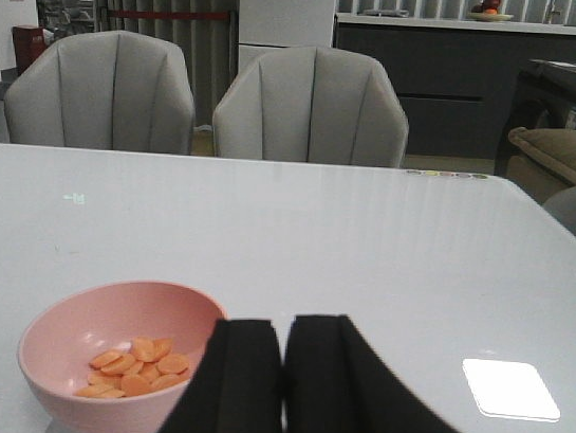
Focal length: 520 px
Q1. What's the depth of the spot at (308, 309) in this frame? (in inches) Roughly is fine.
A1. 19 in.

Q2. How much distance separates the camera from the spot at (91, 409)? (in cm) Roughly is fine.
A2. 28 cm.

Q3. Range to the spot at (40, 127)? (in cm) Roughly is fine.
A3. 125 cm.

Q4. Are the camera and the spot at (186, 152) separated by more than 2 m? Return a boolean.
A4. False

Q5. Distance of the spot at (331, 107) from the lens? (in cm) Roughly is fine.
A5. 124 cm.

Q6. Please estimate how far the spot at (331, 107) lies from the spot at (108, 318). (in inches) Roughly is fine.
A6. 37 in.

